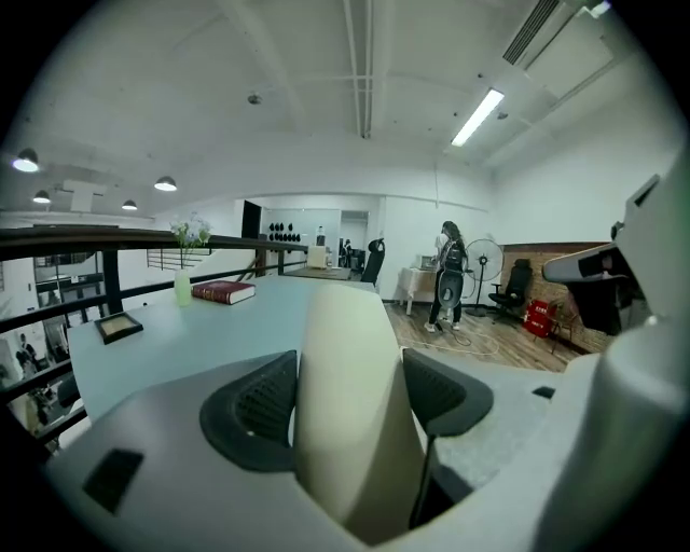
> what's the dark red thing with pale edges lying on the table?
it's a thick hardcover book.
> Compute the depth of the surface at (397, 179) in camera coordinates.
about 8.8 ft
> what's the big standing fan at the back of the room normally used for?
moving air to cool people down
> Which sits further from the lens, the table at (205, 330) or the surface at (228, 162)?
the surface at (228, 162)
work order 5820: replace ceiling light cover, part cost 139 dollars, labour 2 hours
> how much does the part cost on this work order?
the part costs 139 dollars.
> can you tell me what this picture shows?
it's a wide fisheye view of a bright loft-like room with a light table by a dark railing, robot parts up close, and a person standing near the back.
